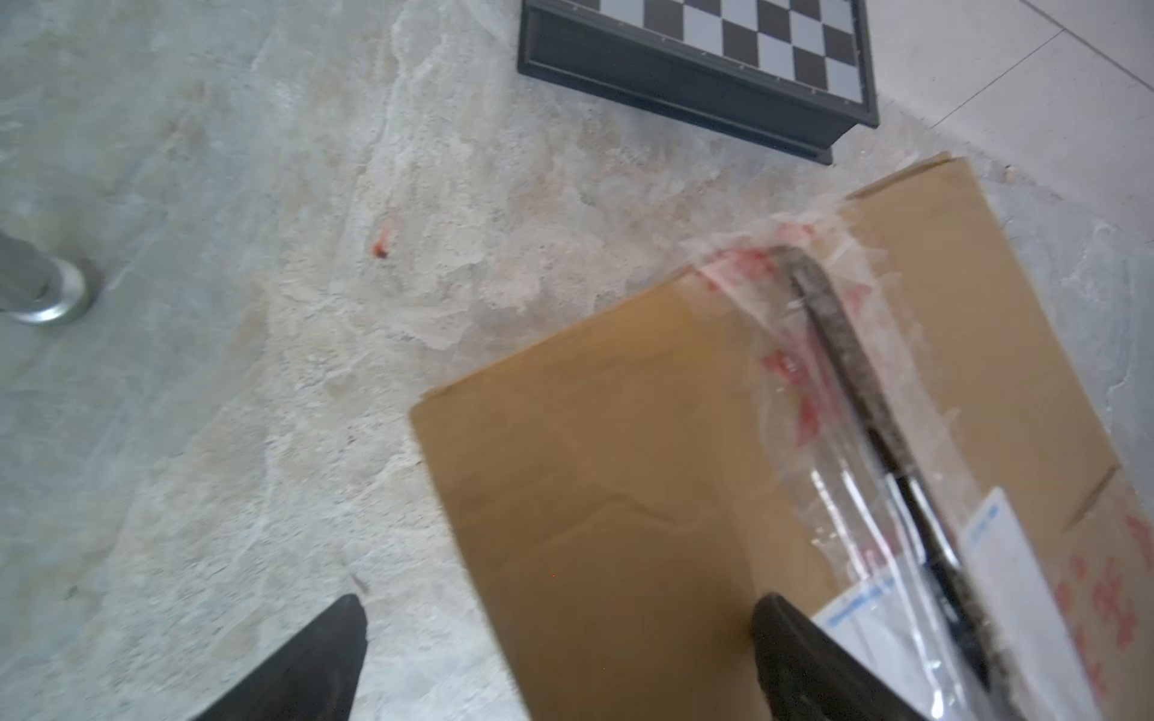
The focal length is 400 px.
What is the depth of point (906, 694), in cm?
9.8
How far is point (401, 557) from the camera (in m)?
0.193
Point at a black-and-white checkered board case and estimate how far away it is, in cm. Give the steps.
Pixel: (755, 68)
Opposite edges: (555, 81), (873, 81)
Size in the image = 873 - 555 = 318 px
Real size ≈ 22.4 cm
Distance = focal length * real size / size in the image = 400 * 22.4 / 318 = 28.2 cm
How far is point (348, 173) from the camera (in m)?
0.217
